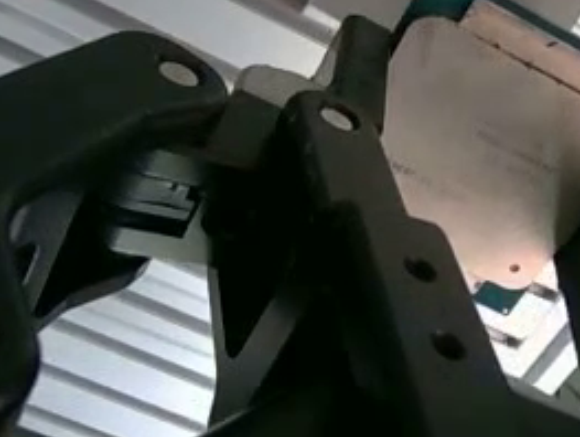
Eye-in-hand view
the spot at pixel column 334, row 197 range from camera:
9.5 centimetres.
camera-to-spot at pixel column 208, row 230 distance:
11.3 centimetres.
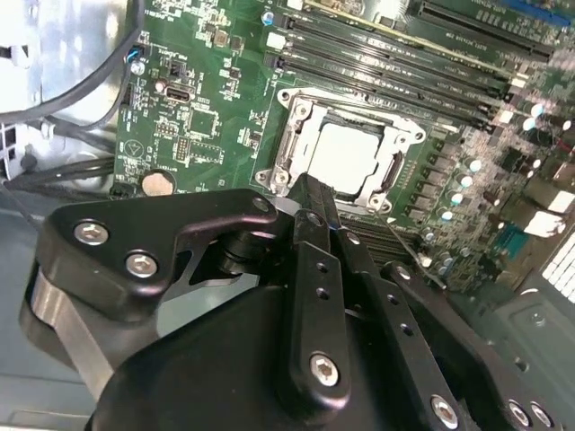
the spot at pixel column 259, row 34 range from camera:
20.5 centimetres.
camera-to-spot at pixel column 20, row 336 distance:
16.6 centimetres.
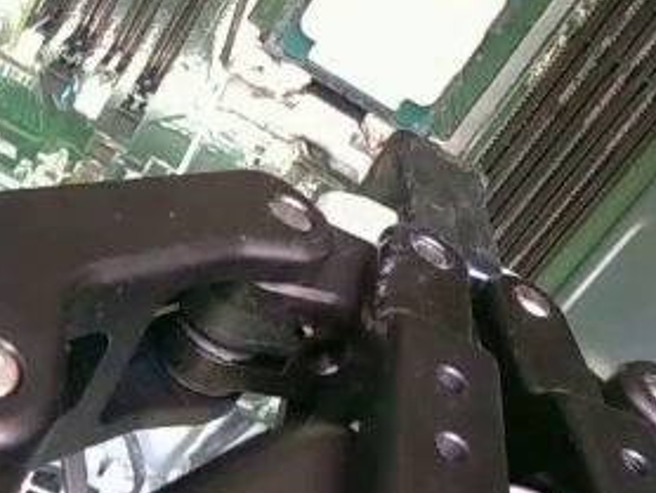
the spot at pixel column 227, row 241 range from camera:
10.6 centimetres.
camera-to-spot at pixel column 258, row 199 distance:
11.7 centimetres.
